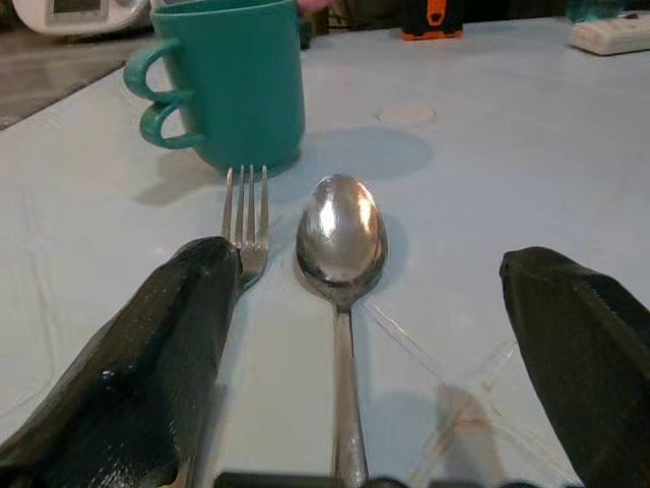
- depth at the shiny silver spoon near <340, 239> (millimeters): 166
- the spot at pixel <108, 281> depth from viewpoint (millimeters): 182
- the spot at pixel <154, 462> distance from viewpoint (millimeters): 64
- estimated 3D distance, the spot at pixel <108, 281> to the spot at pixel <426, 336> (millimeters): 137
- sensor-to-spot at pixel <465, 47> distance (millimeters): 484
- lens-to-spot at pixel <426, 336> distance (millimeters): 143
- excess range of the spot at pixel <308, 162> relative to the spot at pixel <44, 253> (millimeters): 60
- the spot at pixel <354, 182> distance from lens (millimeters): 187
